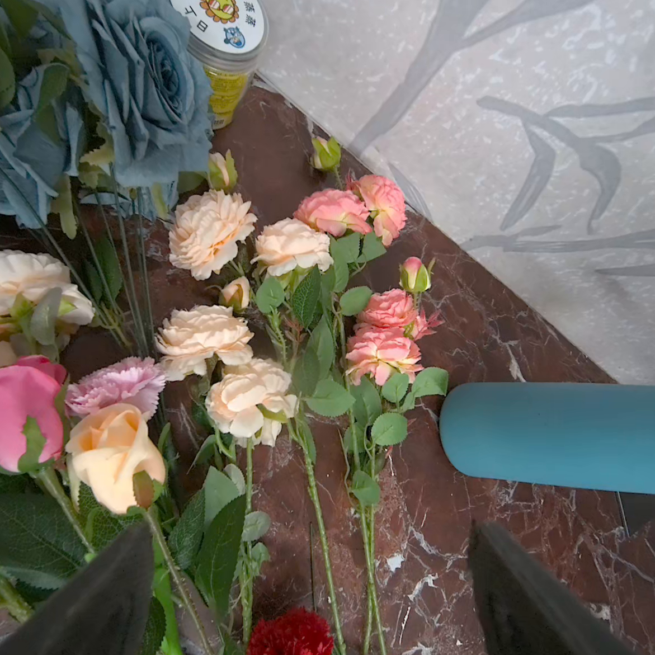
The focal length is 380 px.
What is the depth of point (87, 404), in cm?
22.5
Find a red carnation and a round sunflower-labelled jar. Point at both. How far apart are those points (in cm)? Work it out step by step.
Red carnation: pixel (292, 641), depth ~ 27.2 cm
Round sunflower-labelled jar: pixel (229, 21), depth ~ 29.4 cm
Gap across the image ~ 44.1 cm
Depth gap = 29.4 - 27.2 = 2.2 cm
Distance = sqrt(gap across the image**2 + depth gap**2) = sqrt(44.1**2 + 2.2**2) = 44.2 cm
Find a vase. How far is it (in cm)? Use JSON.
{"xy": [587, 436], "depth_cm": 30.4}
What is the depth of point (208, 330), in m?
0.269
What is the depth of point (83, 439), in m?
0.211
